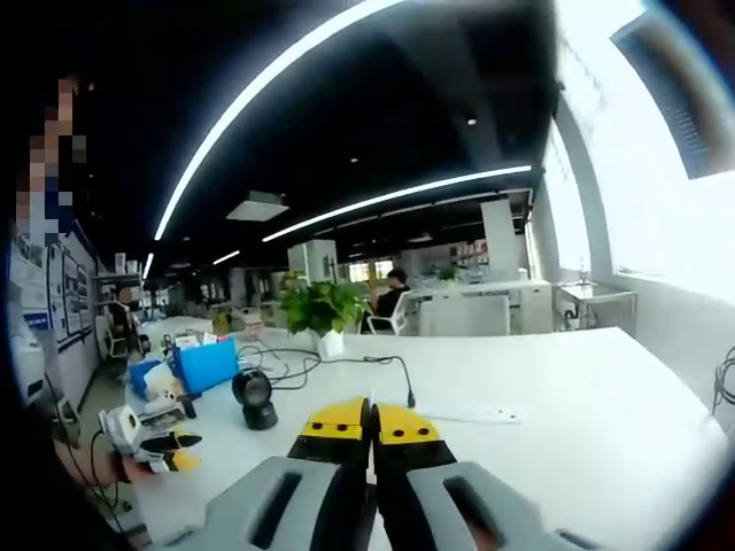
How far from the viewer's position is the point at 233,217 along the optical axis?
383.1cm

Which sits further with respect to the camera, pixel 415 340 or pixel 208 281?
pixel 208 281

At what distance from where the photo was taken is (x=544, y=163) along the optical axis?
2.953m

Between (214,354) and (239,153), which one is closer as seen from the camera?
(214,354)

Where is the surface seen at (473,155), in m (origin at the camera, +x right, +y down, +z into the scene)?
(1.333, -1.869, 3.020)

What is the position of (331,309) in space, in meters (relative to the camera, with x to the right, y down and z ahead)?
(-0.192, 0.097, 0.905)

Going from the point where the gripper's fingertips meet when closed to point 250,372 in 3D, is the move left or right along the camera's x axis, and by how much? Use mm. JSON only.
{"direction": "left", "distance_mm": 296}

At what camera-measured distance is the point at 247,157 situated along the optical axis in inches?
98.13

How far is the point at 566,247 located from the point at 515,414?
10.636ft

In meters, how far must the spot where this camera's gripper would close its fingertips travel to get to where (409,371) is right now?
0.638

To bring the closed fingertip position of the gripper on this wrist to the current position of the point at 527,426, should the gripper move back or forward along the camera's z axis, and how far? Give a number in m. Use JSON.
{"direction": "forward", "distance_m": 0.208}

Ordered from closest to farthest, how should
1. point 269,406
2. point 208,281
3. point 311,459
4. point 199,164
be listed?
point 311,459 → point 269,406 → point 199,164 → point 208,281

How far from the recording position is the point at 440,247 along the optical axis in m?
5.245

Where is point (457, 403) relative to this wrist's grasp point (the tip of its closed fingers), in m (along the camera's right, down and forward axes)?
(0.159, 0.215, 0.356)

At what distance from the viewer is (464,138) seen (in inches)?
102.96

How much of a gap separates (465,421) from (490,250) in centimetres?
503.8

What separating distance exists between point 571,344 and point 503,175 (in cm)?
410.3

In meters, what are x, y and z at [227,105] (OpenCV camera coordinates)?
(-1.308, -1.518, 1.325)

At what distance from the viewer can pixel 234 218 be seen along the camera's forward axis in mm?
3908

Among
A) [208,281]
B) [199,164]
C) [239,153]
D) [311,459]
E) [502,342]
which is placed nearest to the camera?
[311,459]

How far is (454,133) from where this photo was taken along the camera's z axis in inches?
99.55

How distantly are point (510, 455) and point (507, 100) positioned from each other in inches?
114.82

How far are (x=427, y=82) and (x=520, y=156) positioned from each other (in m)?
2.123

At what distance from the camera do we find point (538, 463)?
0.235 metres

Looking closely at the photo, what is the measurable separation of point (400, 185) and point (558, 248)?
286.4 centimetres

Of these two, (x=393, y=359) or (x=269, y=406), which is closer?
(x=269, y=406)

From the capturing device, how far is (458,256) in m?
5.140
